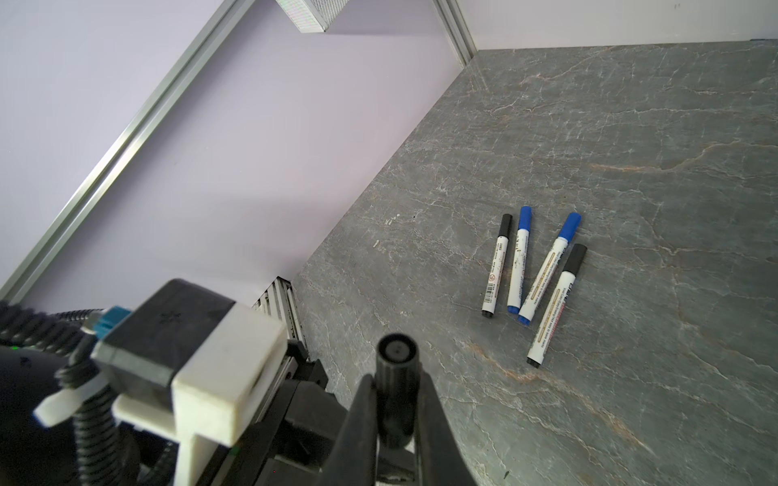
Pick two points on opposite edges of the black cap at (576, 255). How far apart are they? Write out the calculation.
Actual size ~ 3.3 cm
Endpoints: (569, 272), (581, 244)
Size in the image = sqrt((581 - 569)**2 + (272 - 244)**2) = 30 px
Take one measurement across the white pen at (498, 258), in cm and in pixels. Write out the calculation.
Actual size ~ 13.7 cm
Endpoints: (486, 316), (508, 214)
Size in the image = sqrt((508 - 486)**2 + (316 - 214)**2) = 104 px
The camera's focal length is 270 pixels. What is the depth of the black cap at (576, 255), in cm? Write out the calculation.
Distance = focal length * actual size / size in the image = 270 * 3.3 / 30 = 29.7 cm
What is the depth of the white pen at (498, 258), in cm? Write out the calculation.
Distance = focal length * actual size / size in the image = 270 * 13.7 / 104 = 35.6 cm
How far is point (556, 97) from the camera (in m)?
0.44
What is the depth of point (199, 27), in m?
0.45
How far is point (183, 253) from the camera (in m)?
0.58
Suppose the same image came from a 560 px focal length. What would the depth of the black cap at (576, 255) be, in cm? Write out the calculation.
Distance = focal length * actual size / size in the image = 560 * 3.3 / 30 = 61.6 cm
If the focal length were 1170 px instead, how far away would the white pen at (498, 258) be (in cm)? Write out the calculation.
Distance = focal length * actual size / size in the image = 1170 * 13.7 / 104 = 154.1 cm
